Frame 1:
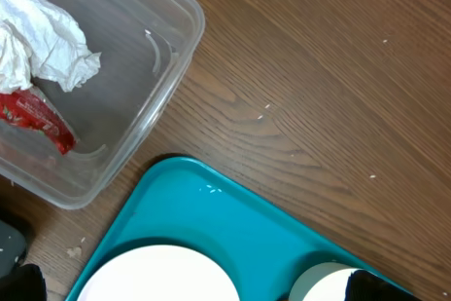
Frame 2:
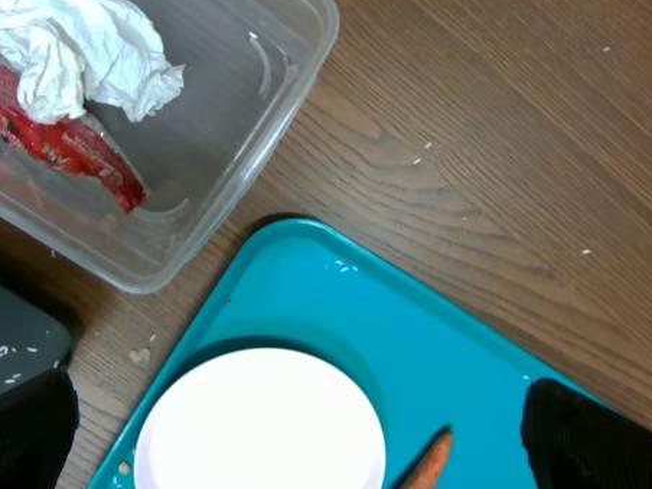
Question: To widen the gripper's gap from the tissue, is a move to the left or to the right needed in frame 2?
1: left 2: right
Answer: 2

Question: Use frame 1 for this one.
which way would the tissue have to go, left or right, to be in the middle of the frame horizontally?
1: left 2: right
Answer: 2

